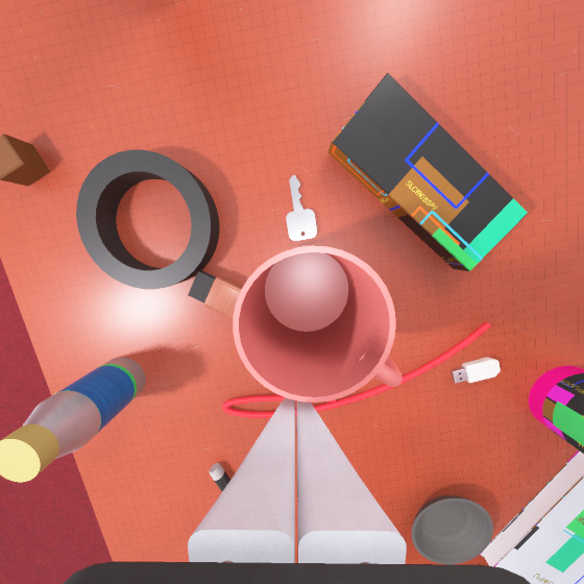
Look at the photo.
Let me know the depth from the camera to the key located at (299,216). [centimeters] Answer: around 22.4cm
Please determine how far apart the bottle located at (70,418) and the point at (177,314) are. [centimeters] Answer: around 10.3cm
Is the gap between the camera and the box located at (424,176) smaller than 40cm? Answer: yes
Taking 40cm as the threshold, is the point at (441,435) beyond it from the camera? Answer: no
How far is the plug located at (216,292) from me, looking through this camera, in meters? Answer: around 0.223m
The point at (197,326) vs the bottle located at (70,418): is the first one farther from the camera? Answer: yes
